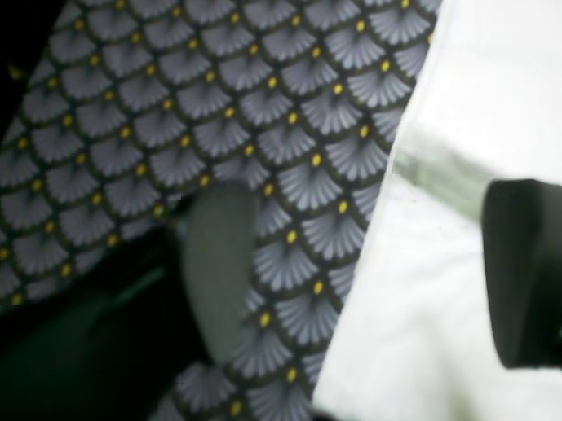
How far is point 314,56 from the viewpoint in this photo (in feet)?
0.812

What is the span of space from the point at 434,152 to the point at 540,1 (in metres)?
0.097

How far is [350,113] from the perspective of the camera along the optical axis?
22.7 centimetres

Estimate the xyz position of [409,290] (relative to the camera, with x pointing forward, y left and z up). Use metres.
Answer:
(0.186, -0.056, -0.035)

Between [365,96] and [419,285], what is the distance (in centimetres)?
10.2

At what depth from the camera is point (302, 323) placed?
7.97 inches

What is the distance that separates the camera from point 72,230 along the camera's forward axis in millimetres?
272

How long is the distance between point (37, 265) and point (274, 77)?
0.166 meters

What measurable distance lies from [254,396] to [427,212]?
0.374 feet

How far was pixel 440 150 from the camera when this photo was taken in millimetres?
202

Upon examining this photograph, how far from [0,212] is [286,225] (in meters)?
0.180

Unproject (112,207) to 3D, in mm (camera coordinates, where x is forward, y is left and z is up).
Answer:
(267, 89, 1)

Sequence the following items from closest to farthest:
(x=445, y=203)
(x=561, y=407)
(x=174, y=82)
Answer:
(x=561, y=407), (x=445, y=203), (x=174, y=82)

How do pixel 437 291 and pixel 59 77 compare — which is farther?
pixel 59 77

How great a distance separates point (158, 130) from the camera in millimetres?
271

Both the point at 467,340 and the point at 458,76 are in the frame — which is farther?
the point at 458,76

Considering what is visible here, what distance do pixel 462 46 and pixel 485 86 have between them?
27 millimetres

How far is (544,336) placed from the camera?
2.79 inches

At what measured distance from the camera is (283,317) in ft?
0.679

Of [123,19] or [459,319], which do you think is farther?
[123,19]

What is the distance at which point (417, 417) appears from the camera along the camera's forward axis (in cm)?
17.0

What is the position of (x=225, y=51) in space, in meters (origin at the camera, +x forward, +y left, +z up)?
(0.272, 0.029, 0.091)

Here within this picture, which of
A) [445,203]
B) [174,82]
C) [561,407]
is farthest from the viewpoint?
[174,82]
